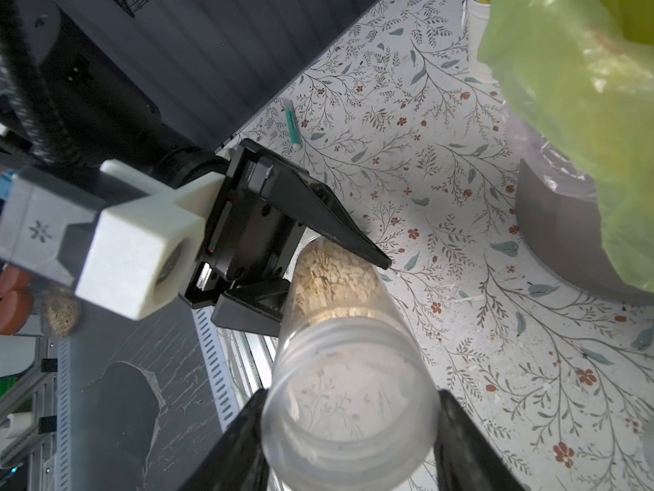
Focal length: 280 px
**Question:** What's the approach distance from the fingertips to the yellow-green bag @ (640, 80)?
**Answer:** 4.8 cm

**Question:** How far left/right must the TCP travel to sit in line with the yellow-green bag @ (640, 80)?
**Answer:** 9.7 cm to the right

